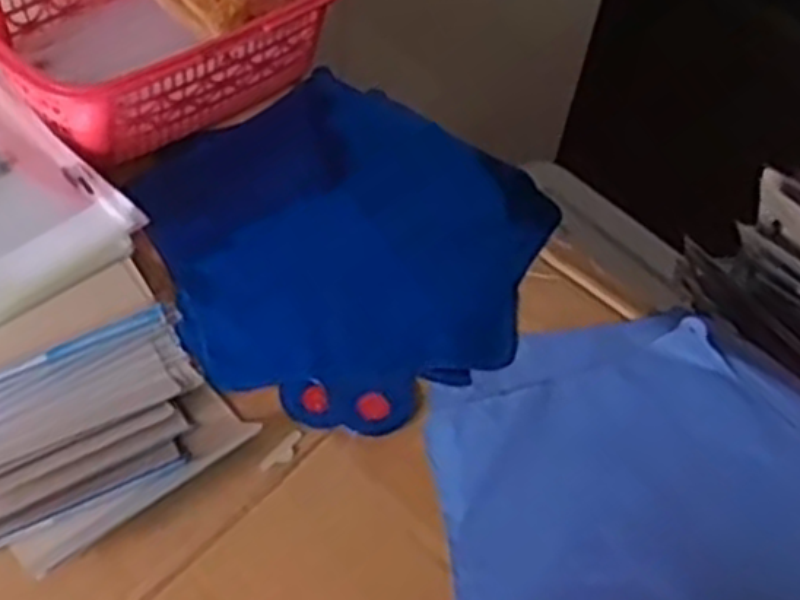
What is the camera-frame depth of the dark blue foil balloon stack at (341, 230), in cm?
59.9
